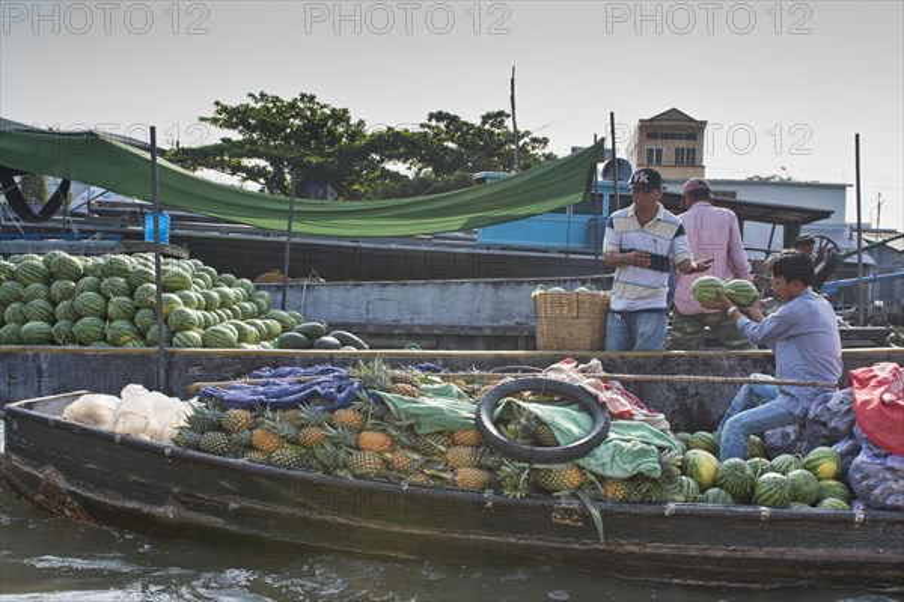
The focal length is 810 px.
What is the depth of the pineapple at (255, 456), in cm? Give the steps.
Opposite edges: (241, 457), (269, 459)
Real span ≈ 16.4 cm
Span in pixels = √((269 - 241)² + (459 - 457)²) = 28 px
Distance = focal length × real span / span in pixels = 810 × 16.4 / 28 = 474.4 cm
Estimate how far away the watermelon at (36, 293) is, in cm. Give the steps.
Opposite edges: (23, 294), (50, 290)
Real span ≈ 27.1 cm
Span in pixels = √((50 - 23)² + (294 - 290)²) = 27 px
Distance = focal length × real span / span in pixels = 810 × 27.1 / 27 = 813.0 cm
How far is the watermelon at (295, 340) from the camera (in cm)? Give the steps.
Opposite edges: (276, 342), (310, 342)
Real span ≈ 34.9 cm
Span in pixels = 310 - 276 = 34 px
Distance = focal length × real span / span in pixels = 810 × 34.9 / 34 = 831.4 cm
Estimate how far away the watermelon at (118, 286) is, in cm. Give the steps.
Opposite edges: (100, 290), (131, 290)
Real span ≈ 31.4 cm
Span in pixels = 131 - 100 = 31 px
Distance = focal length × real span / span in pixels = 810 × 31.4 / 31 = 820.5 cm
